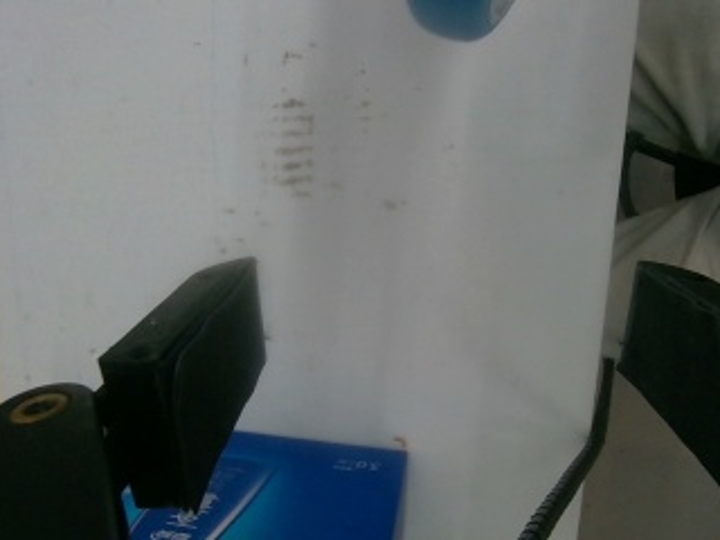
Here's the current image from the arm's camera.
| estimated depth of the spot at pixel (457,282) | 14 inches. |
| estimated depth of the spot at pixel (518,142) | 13 inches. |
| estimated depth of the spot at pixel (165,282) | 16 inches. |
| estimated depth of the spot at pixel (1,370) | 18 inches. |
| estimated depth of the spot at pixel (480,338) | 14 inches. |
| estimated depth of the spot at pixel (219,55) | 15 inches. |
